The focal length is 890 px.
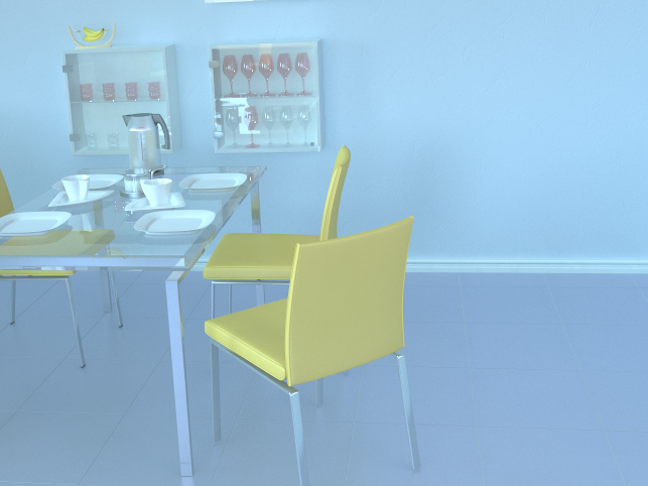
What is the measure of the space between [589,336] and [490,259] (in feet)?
2.42

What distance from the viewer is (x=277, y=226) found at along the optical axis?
3.95 m

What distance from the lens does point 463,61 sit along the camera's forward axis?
12.0ft

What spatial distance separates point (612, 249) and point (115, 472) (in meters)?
2.33

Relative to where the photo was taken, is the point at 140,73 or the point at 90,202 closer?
the point at 90,202

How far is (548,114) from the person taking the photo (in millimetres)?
3686

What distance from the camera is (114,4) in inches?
147

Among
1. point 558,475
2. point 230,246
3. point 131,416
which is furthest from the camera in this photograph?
point 230,246

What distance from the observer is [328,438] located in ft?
8.53

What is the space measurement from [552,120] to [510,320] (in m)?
0.88

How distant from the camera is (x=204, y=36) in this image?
12.3 feet

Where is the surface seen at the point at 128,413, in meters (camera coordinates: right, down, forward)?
(-0.60, 0.53, 2.77)

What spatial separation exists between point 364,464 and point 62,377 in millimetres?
1148

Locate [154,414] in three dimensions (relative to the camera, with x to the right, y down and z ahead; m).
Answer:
(-0.52, 0.53, 2.76)

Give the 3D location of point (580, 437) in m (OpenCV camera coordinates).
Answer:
(0.72, 0.54, 2.58)

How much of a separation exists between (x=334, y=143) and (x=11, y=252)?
1.73m

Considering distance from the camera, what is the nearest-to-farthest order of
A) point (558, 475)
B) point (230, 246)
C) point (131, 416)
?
point (558, 475) < point (131, 416) < point (230, 246)

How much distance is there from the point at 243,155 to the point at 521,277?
1295mm

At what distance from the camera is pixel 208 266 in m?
2.91

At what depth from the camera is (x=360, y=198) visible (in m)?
3.88

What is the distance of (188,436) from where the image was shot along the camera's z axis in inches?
94.1

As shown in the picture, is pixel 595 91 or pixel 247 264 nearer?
pixel 247 264

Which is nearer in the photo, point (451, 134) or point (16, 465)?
point (16, 465)
